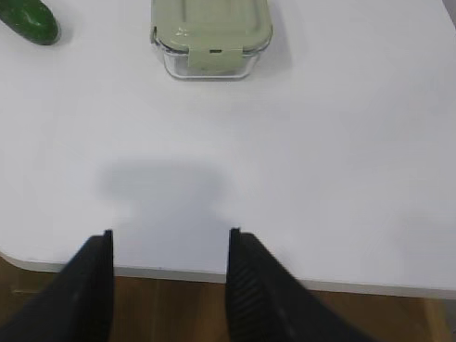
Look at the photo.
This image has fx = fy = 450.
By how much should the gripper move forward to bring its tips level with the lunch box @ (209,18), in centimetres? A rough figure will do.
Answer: roughly 32 centimetres
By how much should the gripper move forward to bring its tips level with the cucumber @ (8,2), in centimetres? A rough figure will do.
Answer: roughly 37 centimetres
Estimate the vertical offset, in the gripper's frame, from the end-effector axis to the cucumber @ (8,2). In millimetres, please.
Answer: up by 37 millimetres
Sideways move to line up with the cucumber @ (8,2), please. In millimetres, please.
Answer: left by 147 millimetres
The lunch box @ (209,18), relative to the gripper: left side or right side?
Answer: right
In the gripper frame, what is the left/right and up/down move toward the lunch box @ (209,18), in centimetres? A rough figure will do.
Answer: right by 4 centimetres, up by 3 centimetres
